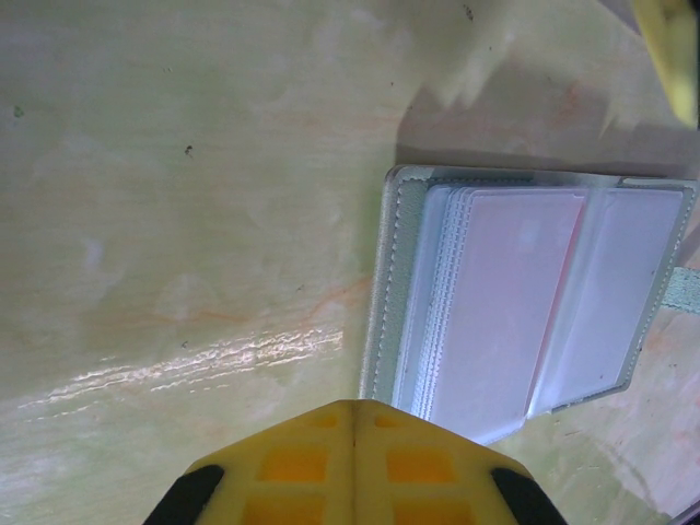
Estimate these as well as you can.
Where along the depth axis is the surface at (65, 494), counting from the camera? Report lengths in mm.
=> 101
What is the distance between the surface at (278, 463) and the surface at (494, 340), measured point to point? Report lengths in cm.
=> 9.1
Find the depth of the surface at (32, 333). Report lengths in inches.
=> 3.4
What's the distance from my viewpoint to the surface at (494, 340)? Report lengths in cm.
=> 14.0
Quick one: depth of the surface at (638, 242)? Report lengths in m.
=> 0.173
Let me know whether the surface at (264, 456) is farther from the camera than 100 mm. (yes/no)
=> no
